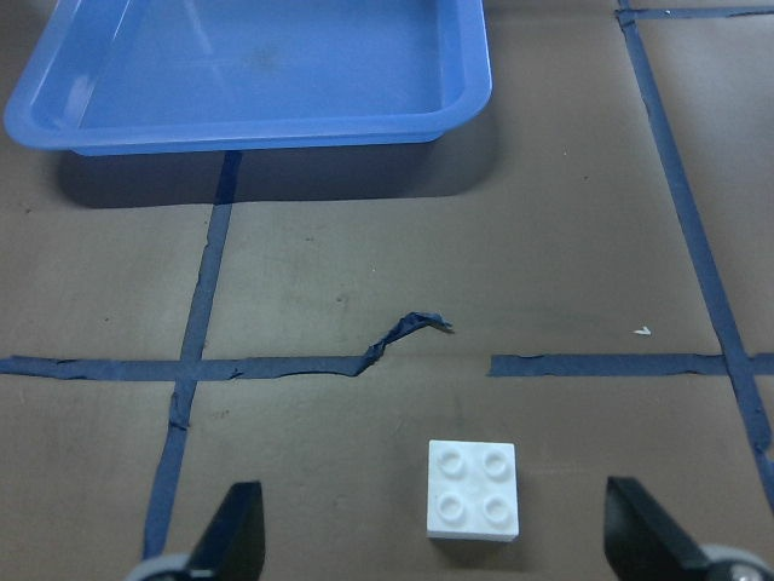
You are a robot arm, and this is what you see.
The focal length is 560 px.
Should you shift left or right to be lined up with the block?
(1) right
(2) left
1
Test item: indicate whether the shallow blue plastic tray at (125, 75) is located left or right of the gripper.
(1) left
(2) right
1
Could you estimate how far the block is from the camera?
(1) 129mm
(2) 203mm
2
